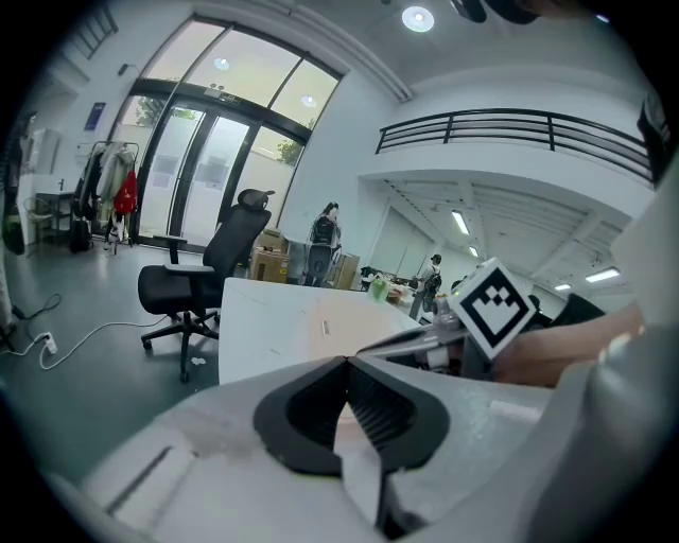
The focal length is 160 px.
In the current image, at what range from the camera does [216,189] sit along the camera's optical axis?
202.7cm

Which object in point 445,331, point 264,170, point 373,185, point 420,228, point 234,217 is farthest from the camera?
point 420,228

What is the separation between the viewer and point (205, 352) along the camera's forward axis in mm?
866

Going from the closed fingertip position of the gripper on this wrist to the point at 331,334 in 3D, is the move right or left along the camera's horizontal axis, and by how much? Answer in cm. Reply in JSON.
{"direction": "left", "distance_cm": 3.9}

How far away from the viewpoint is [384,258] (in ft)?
14.576

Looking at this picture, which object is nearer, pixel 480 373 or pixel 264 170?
pixel 480 373

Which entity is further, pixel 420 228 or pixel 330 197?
pixel 420 228

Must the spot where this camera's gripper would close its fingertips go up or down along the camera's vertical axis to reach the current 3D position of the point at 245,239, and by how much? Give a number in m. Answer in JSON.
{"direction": "up", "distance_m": 0.272}

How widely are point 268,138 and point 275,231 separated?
1.748 m

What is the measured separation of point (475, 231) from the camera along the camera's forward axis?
137.28 inches

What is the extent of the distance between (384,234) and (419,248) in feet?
6.039

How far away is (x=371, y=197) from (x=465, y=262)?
3.689 meters

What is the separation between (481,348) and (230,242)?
46.16 inches

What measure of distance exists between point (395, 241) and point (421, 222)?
3.867ft

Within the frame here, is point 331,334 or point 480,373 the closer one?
point 480,373

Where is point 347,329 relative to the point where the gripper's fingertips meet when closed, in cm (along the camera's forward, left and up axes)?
(31.0, 0.0, -9.1)

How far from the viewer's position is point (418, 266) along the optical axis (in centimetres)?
552.5

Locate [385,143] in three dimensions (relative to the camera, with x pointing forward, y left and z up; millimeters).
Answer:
(2752, -867, 2803)

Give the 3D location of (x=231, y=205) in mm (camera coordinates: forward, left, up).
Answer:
(2279, 1932, 1220)

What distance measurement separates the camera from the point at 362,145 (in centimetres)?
276.5

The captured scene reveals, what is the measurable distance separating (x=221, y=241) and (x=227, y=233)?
6.8 centimetres

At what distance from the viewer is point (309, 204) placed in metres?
2.779

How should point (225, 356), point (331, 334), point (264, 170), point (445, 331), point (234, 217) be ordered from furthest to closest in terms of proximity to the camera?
point (264, 170) → point (234, 217) → point (331, 334) → point (225, 356) → point (445, 331)

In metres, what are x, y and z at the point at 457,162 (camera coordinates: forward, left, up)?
(1.542, -1.455, 1.462)

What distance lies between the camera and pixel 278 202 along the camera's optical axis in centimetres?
268.6

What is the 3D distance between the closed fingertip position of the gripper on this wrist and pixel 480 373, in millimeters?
120

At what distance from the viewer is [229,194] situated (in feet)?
7.175
